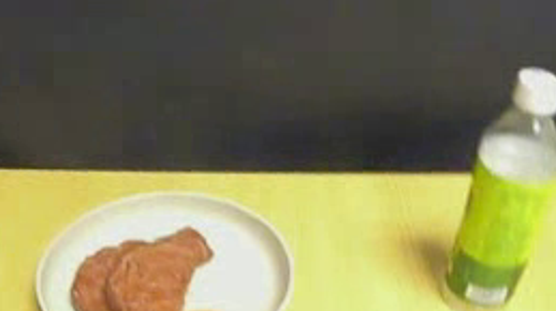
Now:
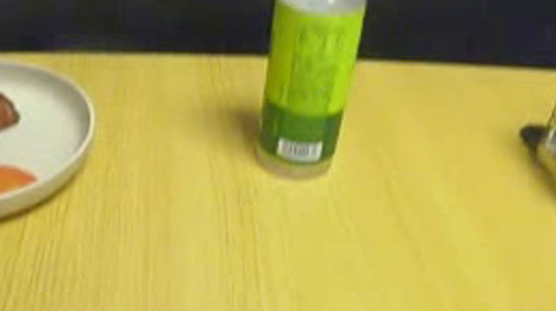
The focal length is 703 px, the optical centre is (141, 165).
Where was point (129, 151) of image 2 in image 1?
[322, 289]
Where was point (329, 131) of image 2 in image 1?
[514, 276]
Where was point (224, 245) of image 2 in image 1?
out of view
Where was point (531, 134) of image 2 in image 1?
out of view
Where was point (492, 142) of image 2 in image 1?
out of view
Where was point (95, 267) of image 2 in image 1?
out of view
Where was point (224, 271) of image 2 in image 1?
out of view
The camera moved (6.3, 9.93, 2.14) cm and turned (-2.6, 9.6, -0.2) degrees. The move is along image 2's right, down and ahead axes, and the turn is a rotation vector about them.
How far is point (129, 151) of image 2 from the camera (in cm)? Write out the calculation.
In image 1: (322, 289)
Lens distortion: too large to triangulate
Depth ≈ 53.8 cm
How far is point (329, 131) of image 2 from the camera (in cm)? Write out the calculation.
In image 1: (514, 276)
Lens distortion: too large to triangulate
Depth ≈ 48.8 cm
